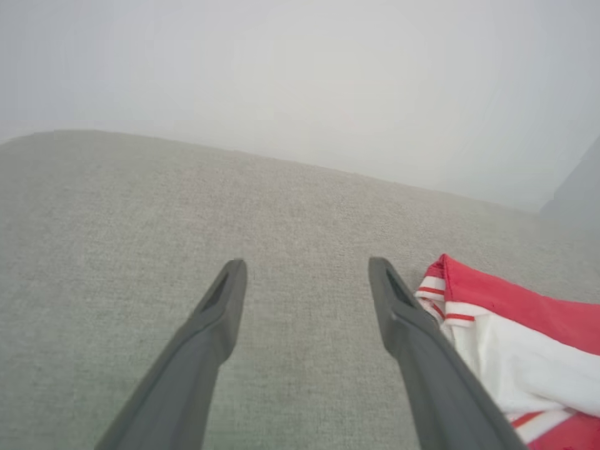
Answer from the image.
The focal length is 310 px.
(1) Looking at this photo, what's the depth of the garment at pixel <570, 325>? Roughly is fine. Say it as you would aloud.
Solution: Twenty-four centimetres
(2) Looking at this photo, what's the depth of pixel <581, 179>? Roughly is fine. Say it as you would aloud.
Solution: Sixty-six centimetres
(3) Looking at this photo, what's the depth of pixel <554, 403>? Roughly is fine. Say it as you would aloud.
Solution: Eighteen centimetres
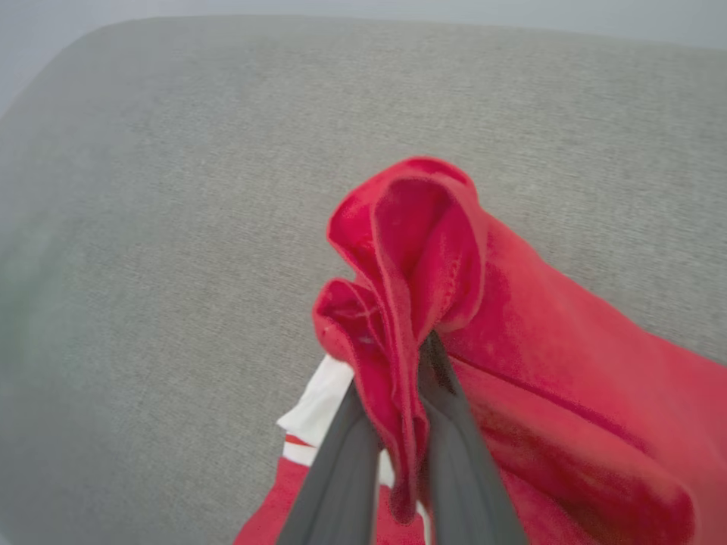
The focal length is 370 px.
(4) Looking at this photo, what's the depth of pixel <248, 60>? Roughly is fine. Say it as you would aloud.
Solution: Thirty-five centimetres
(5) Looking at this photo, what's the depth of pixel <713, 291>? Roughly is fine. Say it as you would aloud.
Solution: Sixteen centimetres
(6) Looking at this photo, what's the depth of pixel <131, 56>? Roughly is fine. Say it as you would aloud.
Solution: Forty-three centimetres
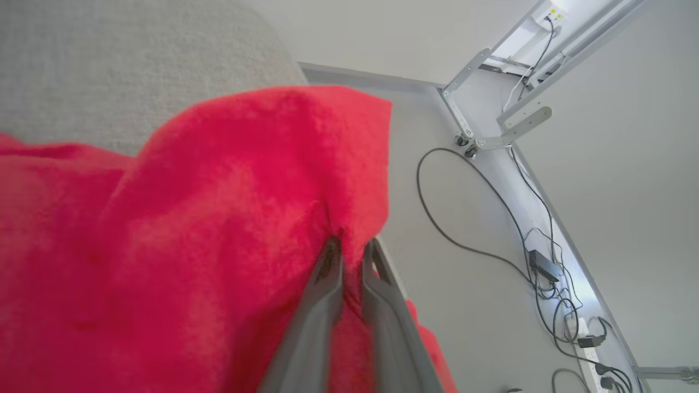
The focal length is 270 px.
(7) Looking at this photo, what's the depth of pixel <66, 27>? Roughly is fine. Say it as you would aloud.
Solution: Sixteen centimetres
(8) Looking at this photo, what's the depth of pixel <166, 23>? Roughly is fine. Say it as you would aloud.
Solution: Twenty centimetres
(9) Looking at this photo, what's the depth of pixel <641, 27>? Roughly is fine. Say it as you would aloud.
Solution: Fifty-seven centimetres
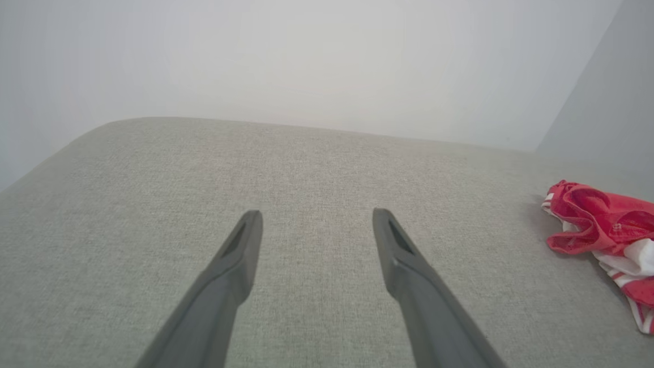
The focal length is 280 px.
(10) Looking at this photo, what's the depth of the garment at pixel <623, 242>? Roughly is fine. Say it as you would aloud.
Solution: Twenty-five centimetres
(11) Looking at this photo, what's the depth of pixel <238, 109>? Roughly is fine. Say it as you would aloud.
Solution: Sixty-four centimetres
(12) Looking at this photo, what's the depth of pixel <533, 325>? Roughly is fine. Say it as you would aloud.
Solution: Twenty-two centimetres
